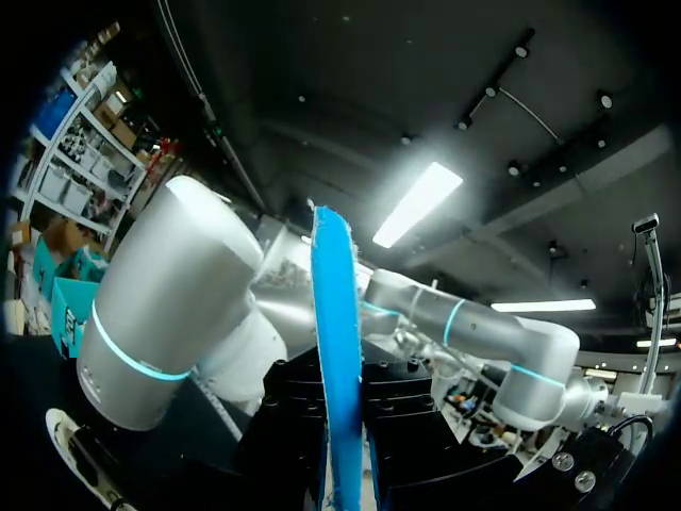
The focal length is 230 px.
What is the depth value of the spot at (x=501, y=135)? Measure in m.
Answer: 1.65
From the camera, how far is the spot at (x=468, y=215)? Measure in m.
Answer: 3.10
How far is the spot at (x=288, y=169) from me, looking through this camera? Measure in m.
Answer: 4.50
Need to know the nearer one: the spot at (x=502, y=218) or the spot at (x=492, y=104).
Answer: spot at (x=492, y=104)
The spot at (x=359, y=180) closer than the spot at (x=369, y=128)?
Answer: no
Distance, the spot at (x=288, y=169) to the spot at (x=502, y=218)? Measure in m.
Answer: 4.21
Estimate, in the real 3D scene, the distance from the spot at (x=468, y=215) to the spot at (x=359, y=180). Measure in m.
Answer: 1.94
